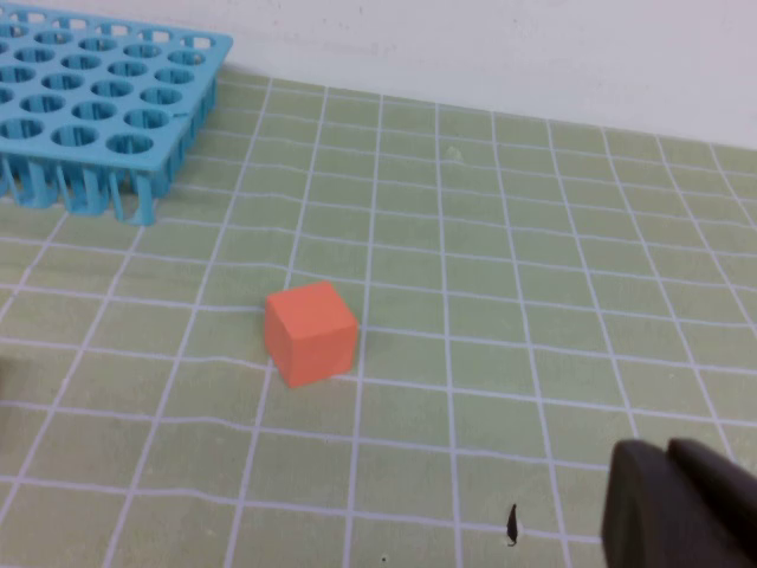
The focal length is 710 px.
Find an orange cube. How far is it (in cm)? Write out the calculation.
Position in the image: (310, 333)
Opposite edges: (298, 286), (323, 378)
Span in the image = √((323 - 298)² + (378 - 286)²) = 95 px
True span ≈ 4.9 cm
Depth = focal length × true span / span in the image = 710 × 4.9 / 95 = 36.6 cm
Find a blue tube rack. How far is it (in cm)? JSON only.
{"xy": [96, 113], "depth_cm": 46.4}
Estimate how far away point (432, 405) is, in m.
0.367
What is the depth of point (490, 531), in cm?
31.6
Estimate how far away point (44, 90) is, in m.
0.464
